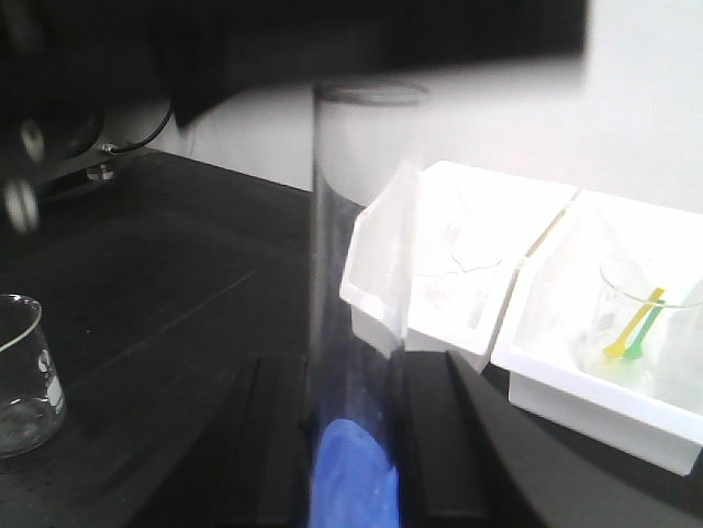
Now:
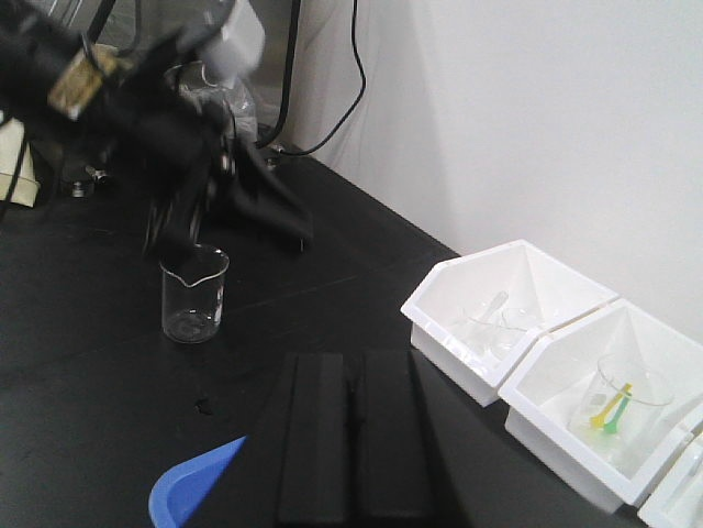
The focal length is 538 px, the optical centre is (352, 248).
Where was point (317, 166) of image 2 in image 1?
[168, 158]
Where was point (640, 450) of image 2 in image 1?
[685, 367]
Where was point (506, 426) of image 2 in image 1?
[511, 398]
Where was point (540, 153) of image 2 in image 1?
hidden
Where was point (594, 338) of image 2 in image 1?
[572, 247]
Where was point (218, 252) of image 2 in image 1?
[17, 300]
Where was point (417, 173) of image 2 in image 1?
[290, 126]
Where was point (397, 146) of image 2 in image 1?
[255, 103]
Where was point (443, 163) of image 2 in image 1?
hidden
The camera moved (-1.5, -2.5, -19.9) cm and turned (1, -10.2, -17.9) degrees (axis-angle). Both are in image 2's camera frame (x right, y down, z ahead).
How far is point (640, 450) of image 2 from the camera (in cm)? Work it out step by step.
In image 1: (685, 367)
Lens distortion: small
Corrected for the turn = (685, 367) rotated by (-1, 10.2, 17.9) degrees = (771, 520)
Shift in x = 771 − 640 = 131 px
Pixels from centre = 771 − 352 = 419 px
Depth = (focal length × move right − pixels from centre × move ahead) / shift = (538 × (-1.5) − 419 × (-19.9)) / 131 = (-807 − (-8338.1)) / 131 = 7531.1 / 131 = 57.5 cm
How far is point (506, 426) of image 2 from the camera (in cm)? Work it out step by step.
In image 1: (511, 398)
Lens distortion: small
Corrected for the turn = (511, 398) rotated by (-1, 10.2, 17.9) degrees = (561, 478)
Shift in x = 561 − 506 = 55 px
Pixels from centre = 561 − 352 = 209 px
Depth = (focal length × move right − pixels from centre × move ahead) / shift = (538 × (-1.5) − 209 × (-19.9)) / 55 = (-807 − (-4159.1)) / 55 = 3352.1 / 55 = 60.9 cm
